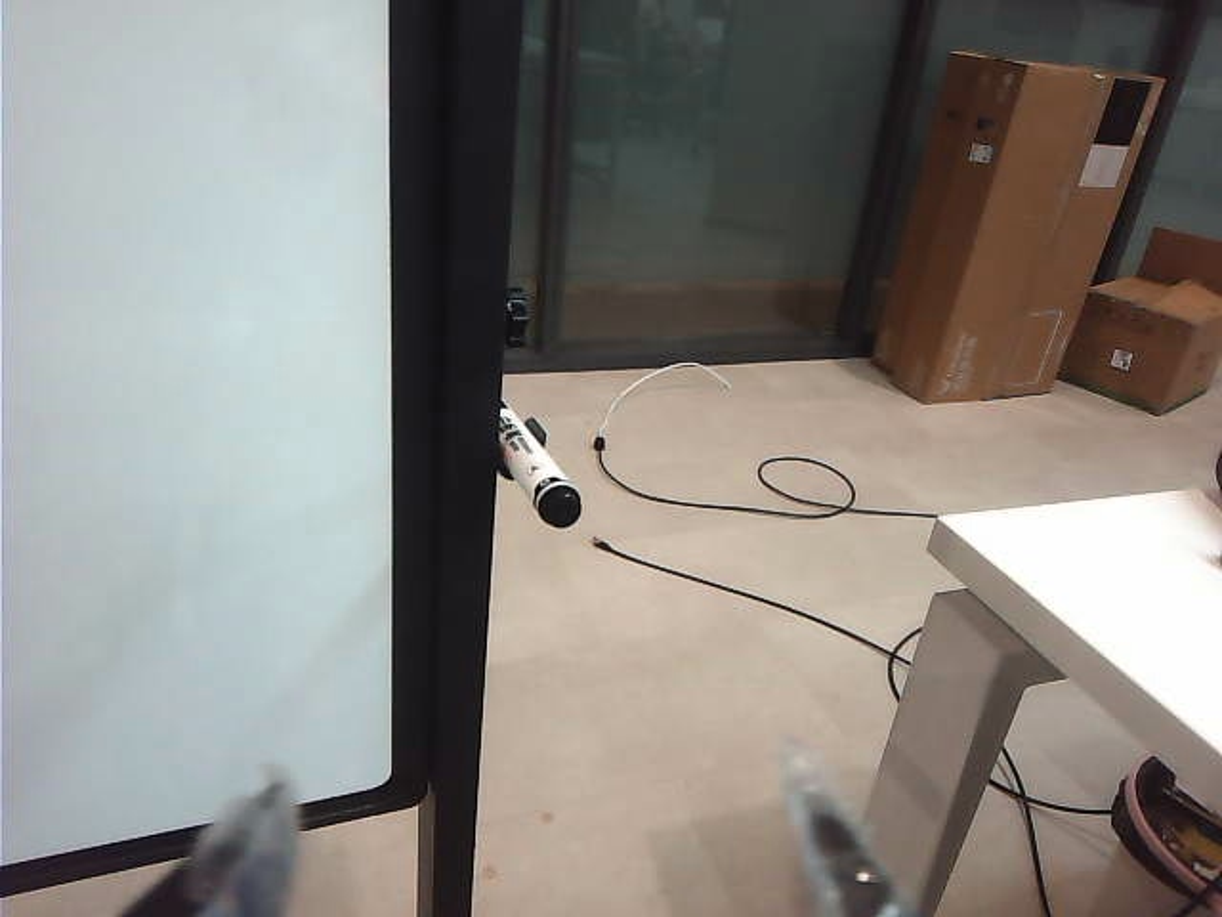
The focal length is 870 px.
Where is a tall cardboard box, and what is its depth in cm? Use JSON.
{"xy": [1012, 218], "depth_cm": 266.5}
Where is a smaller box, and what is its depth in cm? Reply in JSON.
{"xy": [1146, 342], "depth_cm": 319.9}
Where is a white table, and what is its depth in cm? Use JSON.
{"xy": [1098, 602], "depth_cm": 43.9}
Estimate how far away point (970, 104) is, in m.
2.593
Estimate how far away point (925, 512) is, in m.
2.164
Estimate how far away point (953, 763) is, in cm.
50.4
